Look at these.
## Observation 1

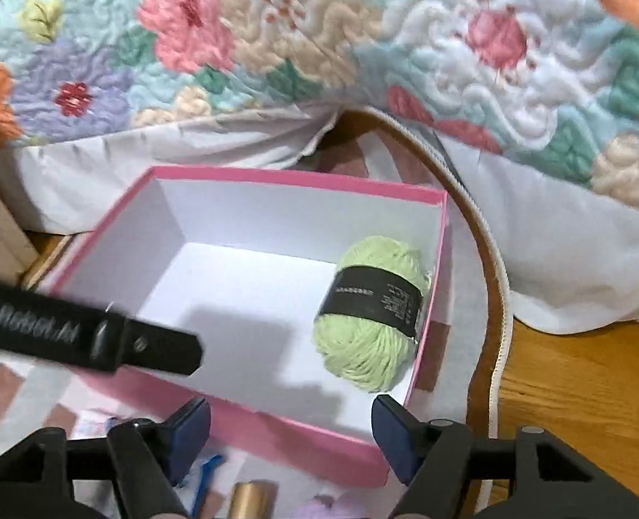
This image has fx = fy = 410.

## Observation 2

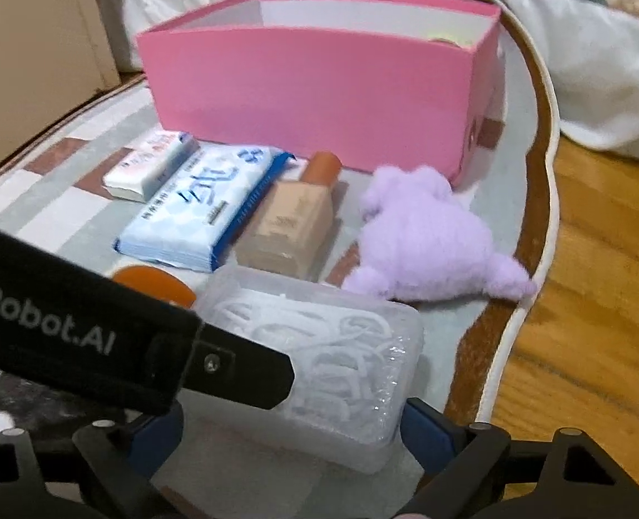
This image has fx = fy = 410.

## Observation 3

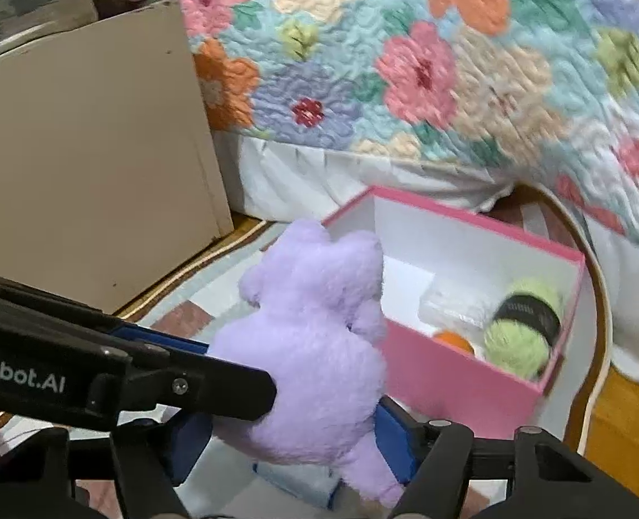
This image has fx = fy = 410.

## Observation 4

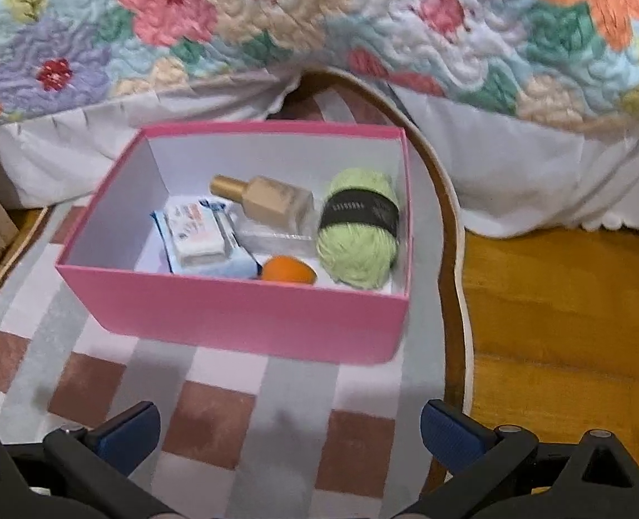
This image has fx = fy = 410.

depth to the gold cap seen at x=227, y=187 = 0.41 m
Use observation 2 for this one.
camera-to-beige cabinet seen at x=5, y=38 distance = 0.35 m
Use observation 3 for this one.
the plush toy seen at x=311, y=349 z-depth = 0.13 m
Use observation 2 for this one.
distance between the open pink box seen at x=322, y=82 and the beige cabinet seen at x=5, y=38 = 0.42 m
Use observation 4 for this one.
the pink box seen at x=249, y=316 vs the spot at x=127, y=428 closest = The spot at x=127, y=428
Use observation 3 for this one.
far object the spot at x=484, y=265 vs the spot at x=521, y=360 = The spot at x=484, y=265
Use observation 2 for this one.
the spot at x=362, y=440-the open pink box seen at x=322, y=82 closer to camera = The spot at x=362, y=440
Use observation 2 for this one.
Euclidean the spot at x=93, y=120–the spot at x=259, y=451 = 0.46 m
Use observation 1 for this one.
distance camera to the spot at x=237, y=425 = 0.23 m
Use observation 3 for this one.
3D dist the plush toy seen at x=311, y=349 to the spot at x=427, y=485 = 0.07 m
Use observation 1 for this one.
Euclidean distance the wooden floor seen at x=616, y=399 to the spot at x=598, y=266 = 0.13 m
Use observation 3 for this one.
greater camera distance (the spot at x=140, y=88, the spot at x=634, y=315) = The spot at x=140, y=88
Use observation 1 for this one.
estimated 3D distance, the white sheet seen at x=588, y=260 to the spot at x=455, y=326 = 0.13 m
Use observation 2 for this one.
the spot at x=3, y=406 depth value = 0.18 m
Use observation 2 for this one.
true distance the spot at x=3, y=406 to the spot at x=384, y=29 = 0.47 m
